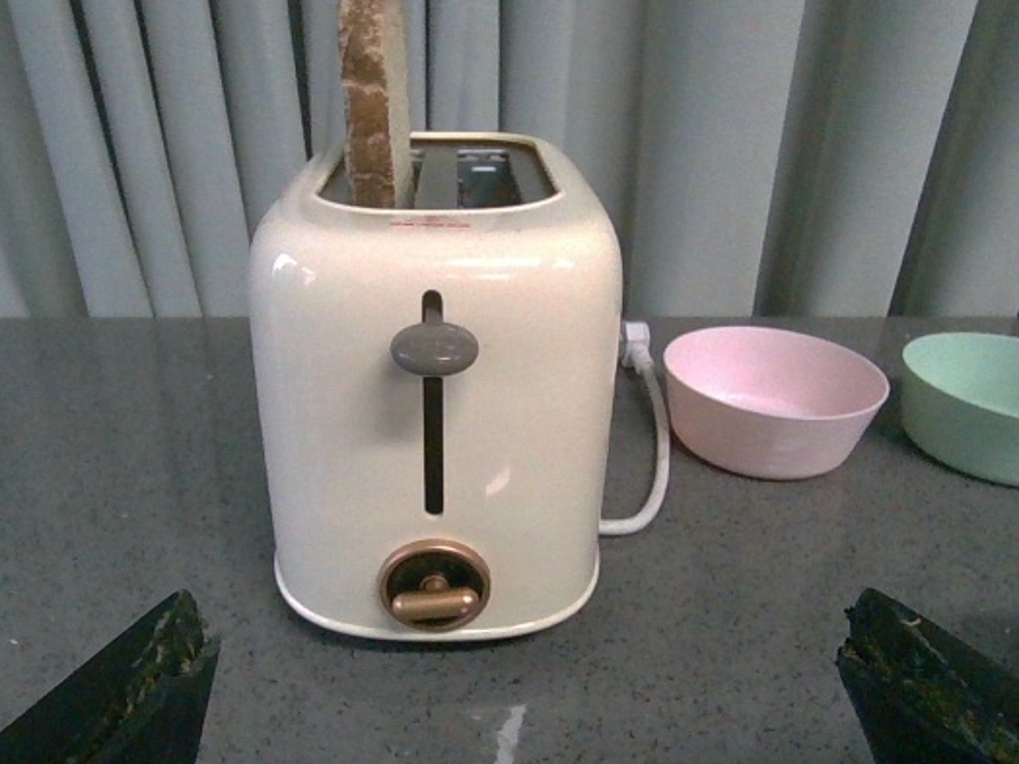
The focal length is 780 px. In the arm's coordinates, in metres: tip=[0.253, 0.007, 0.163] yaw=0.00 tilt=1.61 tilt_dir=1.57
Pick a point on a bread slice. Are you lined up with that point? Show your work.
Bread slice: at (372, 14)
Where the gripper would land if it went straight down: below the picture
Offset right in the picture ≈ -0.035 m
Offset up in the picture ≈ 0.234 m
Picture right, in the arm's axes = (cos(yaw), sin(yaw)) = (cos(0.00), sin(0.00)) = (1.000, 0.000)
Picture up, in the arm's axes = (-sin(yaw), cos(yaw)) = (0.000, 1.000)
Move = offset right × picture right + offset up × picture up = -0.035 × (1.000, 0.000) + 0.234 × (0.000, 1.000) = (-0.035, 0.234) m
New position = tip + move = (0.253, 0.007) + (-0.035, 0.234) = (0.218, 0.241) m
Distance to move = √((-0.035)² + 0.234²) = 0.237 m
Lined up (within 0.02 m)? 0.237 ≥ 0.02, so no
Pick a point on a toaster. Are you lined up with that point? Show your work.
Toaster: at (436, 339)
Where the gripper would land if it went straight down: below the picture
Offset right in the picture ≈ -0.010 m
Offset up in the picture ≈ 0.118 m
Picture right, in the arm's axes = (cos(yaw), sin(yaw)) = (cos(0.00), sin(0.00)) = (1.000, 0.000)
Picture up, in the arm's axes = (-sin(yaw), cos(yaw)) = (0.000, 1.000)
Move = offset right × picture right + offset up × picture up = -0.010 × (1.000, 0.000) + 0.118 × (0.000, 1.000) = (-0.010, 0.118) m
New position = tip + move = (0.253, 0.007) + (-0.010, 0.118) = (0.243, 0.125) m
Distance to move = √((-0.010)² + 0.118²) = 0.118 m
Lined up (within 0.02 m)? 0.118 ≥ 0.02, so no
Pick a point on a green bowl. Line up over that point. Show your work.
Green bowl: at (984, 413)
Where the gripper would land if it went straight down: below the picture
Offset right in the picture ≈ 0.266 m
Offset up in the picture ≈ 0.268 m
Picture right, in the arm's axes = (cos(yaw), sin(yaw)) = (cos(0.00), sin(0.00)) = (1.000, 0.000)
Picture up, in the arm's axes = (-sin(yaw), cos(yaw)) = (0.000, 1.000)
Move = offset right × picture right + offset up × picture up = 0.266 × (1.000, 0.000) + 0.268 × (0.000, 1.000) = (0.266, 0.268) m
New position = tip + move = (0.253, 0.007) + (0.266, 0.268) = (0.519, 0.275) m
Distance to move = √(0.266² + 0.268²) = 0.378 m
Lined up before moving (within 0.02 m)? 0.378 ≥ 0.02, so no
